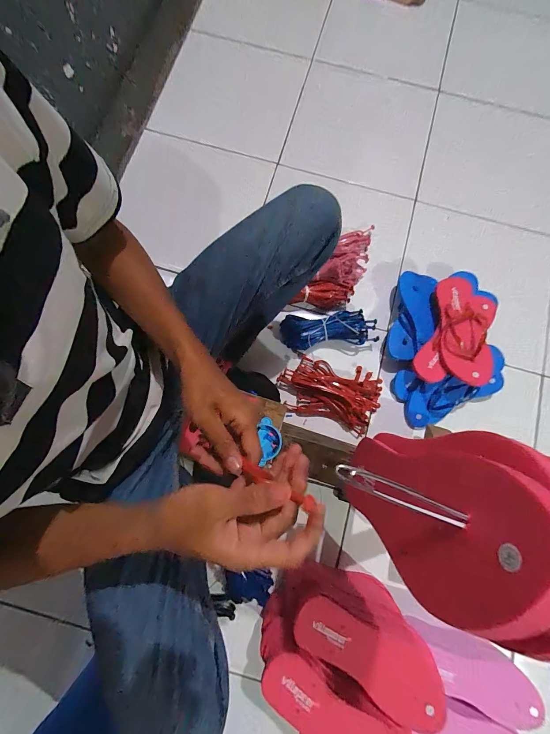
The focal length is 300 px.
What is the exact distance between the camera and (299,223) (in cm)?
44.3

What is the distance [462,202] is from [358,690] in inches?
57.95

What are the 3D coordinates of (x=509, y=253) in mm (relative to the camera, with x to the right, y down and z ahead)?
(688, -333, 880)

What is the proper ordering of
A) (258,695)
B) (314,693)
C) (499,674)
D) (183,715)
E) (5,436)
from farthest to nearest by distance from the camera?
1. (258,695)
2. (499,674)
3. (314,693)
4. (183,715)
5. (5,436)

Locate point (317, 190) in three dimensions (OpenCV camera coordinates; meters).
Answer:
(0.061, -0.252, 0.428)

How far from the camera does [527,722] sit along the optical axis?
514 mm

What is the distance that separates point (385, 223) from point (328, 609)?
0.965 m

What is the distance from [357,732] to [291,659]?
125 mm

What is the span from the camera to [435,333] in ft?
2.176

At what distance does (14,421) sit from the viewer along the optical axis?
202 millimetres

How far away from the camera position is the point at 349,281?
710 millimetres

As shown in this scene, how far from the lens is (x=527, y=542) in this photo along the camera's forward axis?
0.139 m

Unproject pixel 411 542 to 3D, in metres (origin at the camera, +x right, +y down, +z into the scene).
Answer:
(0.099, 0.127, 0.218)

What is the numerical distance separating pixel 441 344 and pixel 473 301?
0.143 m

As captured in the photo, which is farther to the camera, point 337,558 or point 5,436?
point 337,558

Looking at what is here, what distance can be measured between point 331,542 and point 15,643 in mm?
655

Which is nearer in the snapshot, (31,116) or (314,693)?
(31,116)

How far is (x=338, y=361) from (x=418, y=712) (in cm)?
59.7

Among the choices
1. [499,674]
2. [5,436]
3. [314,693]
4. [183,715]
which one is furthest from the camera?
[499,674]

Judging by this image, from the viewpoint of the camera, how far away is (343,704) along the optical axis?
43.3cm

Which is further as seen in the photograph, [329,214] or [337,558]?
[337,558]

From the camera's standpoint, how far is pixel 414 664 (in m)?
0.446

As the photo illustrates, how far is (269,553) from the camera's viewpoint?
22.4 cm
